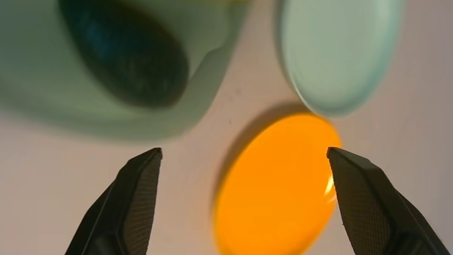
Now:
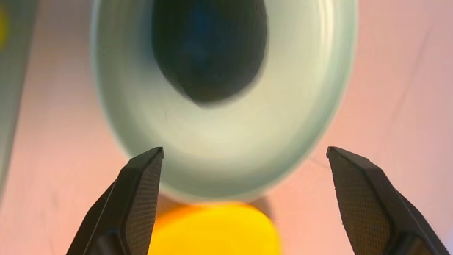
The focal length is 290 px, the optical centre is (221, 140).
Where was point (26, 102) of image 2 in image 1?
[247, 27]
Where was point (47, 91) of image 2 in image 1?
[256, 24]
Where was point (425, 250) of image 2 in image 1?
on the gripper
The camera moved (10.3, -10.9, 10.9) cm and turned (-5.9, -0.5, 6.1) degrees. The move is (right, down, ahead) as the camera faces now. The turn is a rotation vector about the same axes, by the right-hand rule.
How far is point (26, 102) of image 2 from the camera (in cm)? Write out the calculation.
Same point in image 1: (247, 27)
Lens distortion: small
Corrected for the turn = (247, 27) rotated by (5.9, 0.5, -6.1) degrees = (236, -11)
Parallax in x = 236 − 26 = 210 px
Pixels from centre = 236 − 221 = 15 px
Depth = (focal length × move right − pixels from centre × move ahead) / parallax = (290 × 10.3 − 15 × 10.9) / 210 = (2987 − 163.5) / 210 = 2823.5 / 210 = 13.4 cm
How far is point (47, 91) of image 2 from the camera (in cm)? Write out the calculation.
Same point in image 1: (256, 24)
Lens distortion: small
Corrected for the turn = (256, 24) rotated by (5.9, 0.5, -6.1) degrees = (246, -16)
Parallax in x = 246 − 47 = 199 px
Pixels from centre = 246 − 221 = 25 px
Depth = (focal length × move right − pixels from centre × move ahead) / parallax = (290 × 10.3 − 25 × 10.9) / 199 = (2987 − 272.5) / 199 = 2714.5 / 199 = 13.6 cm
